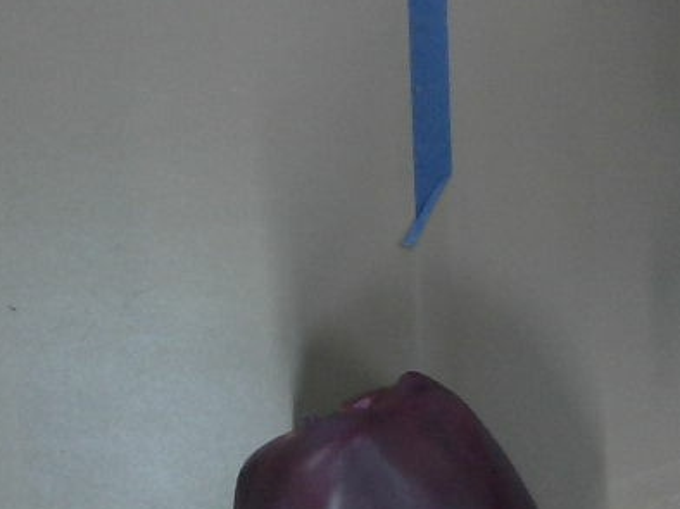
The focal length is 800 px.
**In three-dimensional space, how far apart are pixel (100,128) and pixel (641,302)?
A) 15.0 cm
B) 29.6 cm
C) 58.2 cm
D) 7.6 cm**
A

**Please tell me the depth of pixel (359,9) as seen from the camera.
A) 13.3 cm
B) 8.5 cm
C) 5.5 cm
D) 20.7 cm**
D

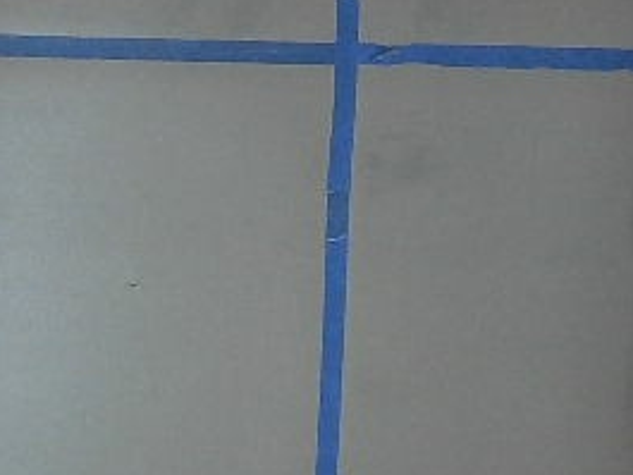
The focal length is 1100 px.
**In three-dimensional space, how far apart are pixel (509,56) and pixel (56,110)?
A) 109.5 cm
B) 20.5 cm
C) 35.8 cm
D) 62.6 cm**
B

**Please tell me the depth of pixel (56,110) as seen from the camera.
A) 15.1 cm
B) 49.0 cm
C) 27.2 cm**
B

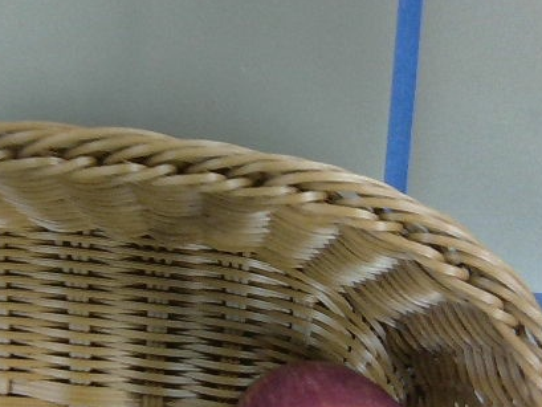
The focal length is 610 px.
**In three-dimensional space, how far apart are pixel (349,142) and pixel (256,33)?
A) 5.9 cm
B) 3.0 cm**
A

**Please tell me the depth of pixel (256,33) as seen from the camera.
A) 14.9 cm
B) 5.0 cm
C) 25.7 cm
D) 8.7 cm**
C

